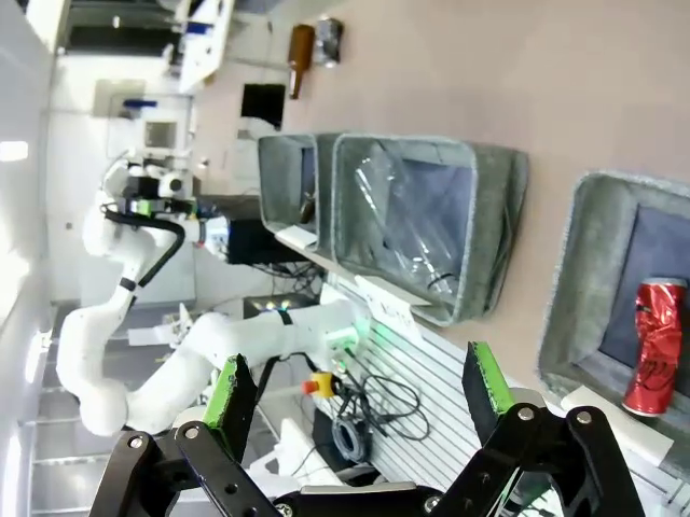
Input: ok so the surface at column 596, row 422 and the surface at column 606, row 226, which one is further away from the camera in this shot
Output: The surface at column 606, row 226 lies farther out.
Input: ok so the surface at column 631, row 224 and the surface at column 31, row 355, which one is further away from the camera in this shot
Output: The surface at column 31, row 355 lies farther out.
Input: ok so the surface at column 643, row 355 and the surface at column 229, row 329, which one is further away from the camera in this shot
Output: The surface at column 229, row 329 lies farther out.
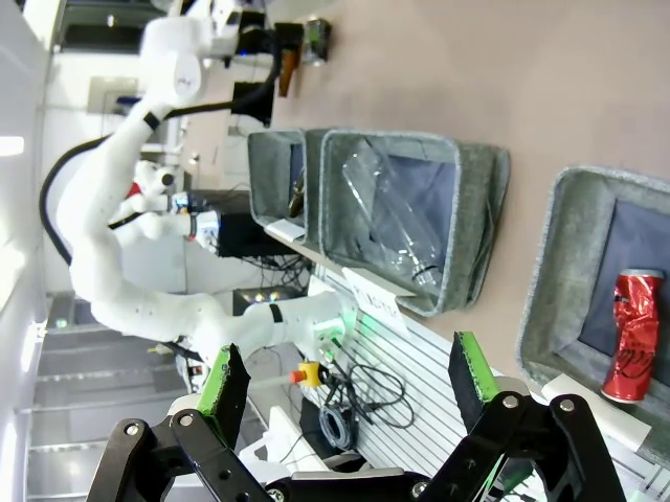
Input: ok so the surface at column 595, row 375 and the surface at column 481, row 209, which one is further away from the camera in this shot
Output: The surface at column 481, row 209 lies farther out.
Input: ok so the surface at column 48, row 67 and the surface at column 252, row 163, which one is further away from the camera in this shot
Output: The surface at column 48, row 67 lies farther out.
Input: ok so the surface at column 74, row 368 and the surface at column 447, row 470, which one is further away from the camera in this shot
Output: The surface at column 74, row 368 lies farther out.
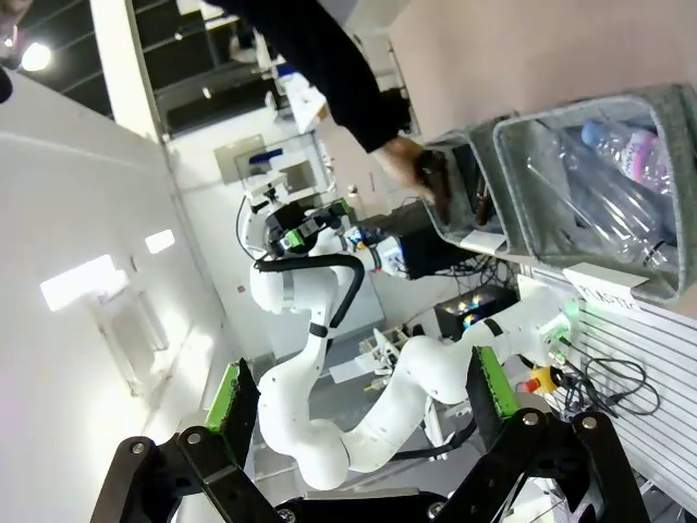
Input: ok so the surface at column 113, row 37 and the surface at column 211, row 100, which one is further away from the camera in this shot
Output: The surface at column 211, row 100 lies farther out.
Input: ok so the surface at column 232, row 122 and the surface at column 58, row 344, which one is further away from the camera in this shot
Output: The surface at column 232, row 122 lies farther out.
